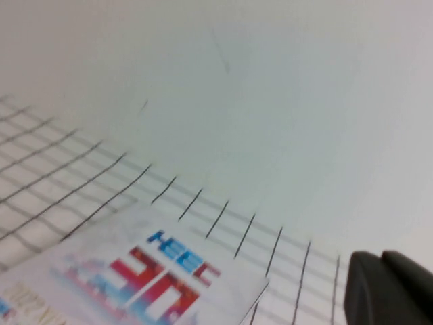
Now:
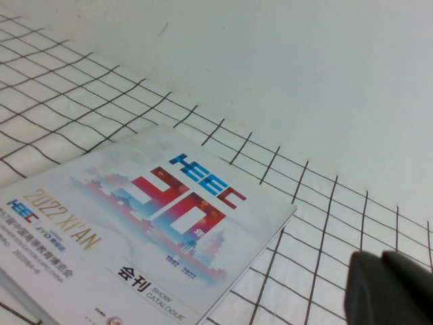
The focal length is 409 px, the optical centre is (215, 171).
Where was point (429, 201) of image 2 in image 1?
hidden
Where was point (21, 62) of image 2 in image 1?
[8, 146]
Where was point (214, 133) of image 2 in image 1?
[192, 205]
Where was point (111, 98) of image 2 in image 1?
[92, 177]
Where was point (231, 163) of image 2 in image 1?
[206, 237]
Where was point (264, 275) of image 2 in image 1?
out of view
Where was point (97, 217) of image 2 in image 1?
[73, 308]
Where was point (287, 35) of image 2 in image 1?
[255, 118]
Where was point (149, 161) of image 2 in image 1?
[127, 241]
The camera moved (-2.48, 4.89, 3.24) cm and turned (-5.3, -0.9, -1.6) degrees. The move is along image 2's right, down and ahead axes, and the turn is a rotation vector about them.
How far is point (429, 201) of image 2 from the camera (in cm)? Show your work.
Match in image 1: hidden, so can't triangulate
Depth by eye ≈ 58.0 cm
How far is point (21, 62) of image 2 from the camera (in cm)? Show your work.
Match in image 1: (8, 146)
Lens distortion: small
With the camera's turn undone = (8, 146) rotated by (5.3, 0.9, 1.6) degrees = (15, 102)
Parallax in y = 102 − 62 = 40 px
Pixels from centre = 102 − 171 = -69 px
Depth = (focal length × move down − pixels from centre × move ahead) / parallax = (409 × 4.89 − (-69) × 3.24) / 40 = (2000.01 − (-223.56)) / 40 = 2223.57 / 40 = 55.6 cm
